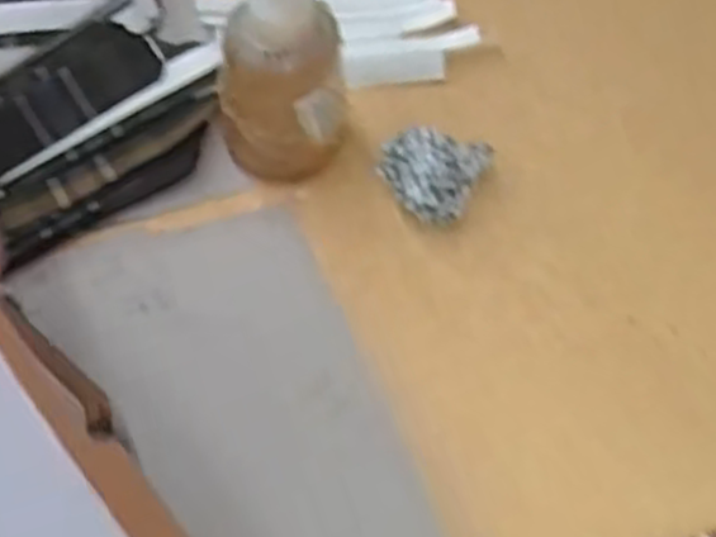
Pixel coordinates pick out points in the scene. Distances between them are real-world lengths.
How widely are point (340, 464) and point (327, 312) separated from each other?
79 mm

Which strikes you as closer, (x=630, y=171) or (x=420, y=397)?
(x=420, y=397)

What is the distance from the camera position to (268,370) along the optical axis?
0.503 metres

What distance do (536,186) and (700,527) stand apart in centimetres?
19.8

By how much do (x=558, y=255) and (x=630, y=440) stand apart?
0.105m

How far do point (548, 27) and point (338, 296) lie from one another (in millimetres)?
222

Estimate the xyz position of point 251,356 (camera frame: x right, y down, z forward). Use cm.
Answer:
(-5.3, 4.4, 50.5)

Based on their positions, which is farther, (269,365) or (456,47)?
(456,47)

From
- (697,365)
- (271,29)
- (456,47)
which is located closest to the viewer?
(271,29)

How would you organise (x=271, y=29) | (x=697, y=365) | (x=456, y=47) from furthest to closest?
(x=456, y=47) → (x=697, y=365) → (x=271, y=29)

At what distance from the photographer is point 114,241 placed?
53.3 cm

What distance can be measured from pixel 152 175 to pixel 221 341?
10.0cm

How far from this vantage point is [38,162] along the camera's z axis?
53.8cm

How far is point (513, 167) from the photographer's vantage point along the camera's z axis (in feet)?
1.829

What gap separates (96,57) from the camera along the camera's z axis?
549mm

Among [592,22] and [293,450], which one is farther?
[592,22]

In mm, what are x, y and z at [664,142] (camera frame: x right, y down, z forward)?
(178, -73, 580)

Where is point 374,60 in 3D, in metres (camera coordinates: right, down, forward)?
(0.010, -0.122, 0.587)

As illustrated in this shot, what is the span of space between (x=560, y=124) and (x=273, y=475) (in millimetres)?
256

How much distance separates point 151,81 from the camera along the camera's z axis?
55.7 cm

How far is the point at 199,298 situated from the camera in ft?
1.702

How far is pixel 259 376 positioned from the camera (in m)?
0.502

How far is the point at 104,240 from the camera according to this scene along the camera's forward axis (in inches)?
20.99
